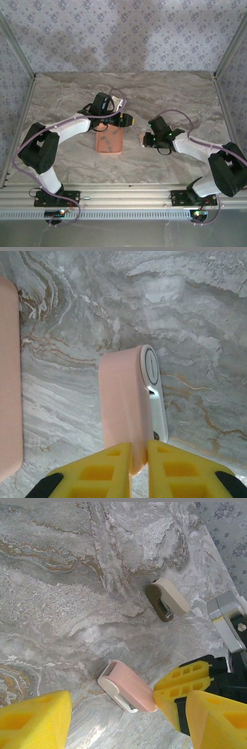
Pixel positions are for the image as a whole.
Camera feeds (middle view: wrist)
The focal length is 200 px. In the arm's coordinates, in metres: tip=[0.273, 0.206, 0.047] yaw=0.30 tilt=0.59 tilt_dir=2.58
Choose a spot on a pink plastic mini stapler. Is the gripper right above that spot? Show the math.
Pink plastic mini stapler: at (123, 406)
Spot straight below the gripper: (139, 450)
Gap right in the picture ~ -0.007 m
Gap up in the picture ~ 0.021 m
Picture right, in the arm's axes = (cos(yaw), sin(yaw)) = (cos(0.30), sin(0.30)) = (0.955, 0.296)
Picture up, in the arm's axes = (-sin(yaw), cos(yaw)) = (-0.296, 0.955)
Move = gap right * picture right + gap up * picture up = -0.007 * (0.955, 0.296) + 0.021 * (-0.296, 0.955) = (-0.013, 0.018) m
Goal = tip + move = (0.273, 0.206) + (-0.013, 0.018) = (0.260, 0.224) m
Length of the move = sqrt((-0.013)**2 + 0.018**2) = 0.022 m
Lined up (within 0.02 m)? 0.022 >= 0.02, so no
